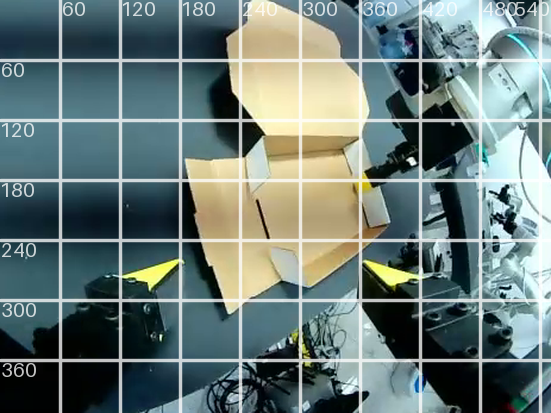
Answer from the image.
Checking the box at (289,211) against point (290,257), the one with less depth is point (290,257).
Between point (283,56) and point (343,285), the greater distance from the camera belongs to point (343,285).
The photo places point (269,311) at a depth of 0.251 m.
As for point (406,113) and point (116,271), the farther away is point (406,113).
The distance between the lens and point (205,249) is 0.208 m.
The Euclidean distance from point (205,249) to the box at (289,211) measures 0.116 m.
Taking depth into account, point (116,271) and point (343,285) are 0.279 m apart.
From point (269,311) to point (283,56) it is 0.282 m.
